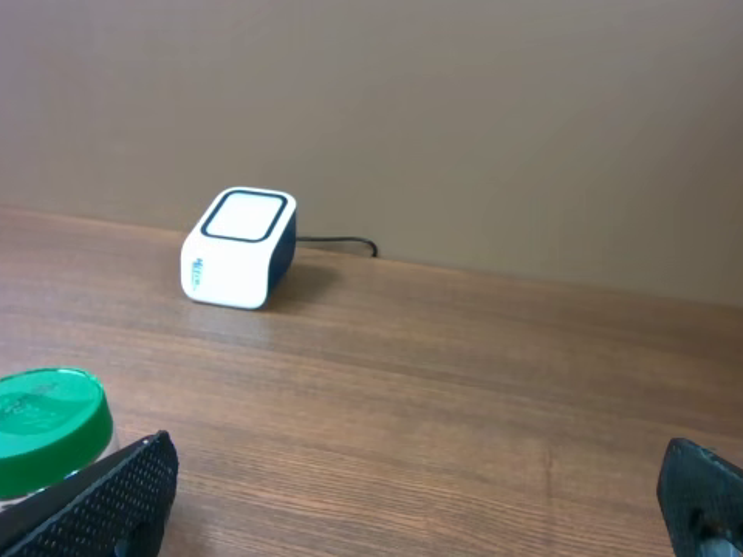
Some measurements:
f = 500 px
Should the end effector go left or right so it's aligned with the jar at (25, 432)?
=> left
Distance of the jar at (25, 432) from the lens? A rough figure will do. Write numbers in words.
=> twenty-two centimetres
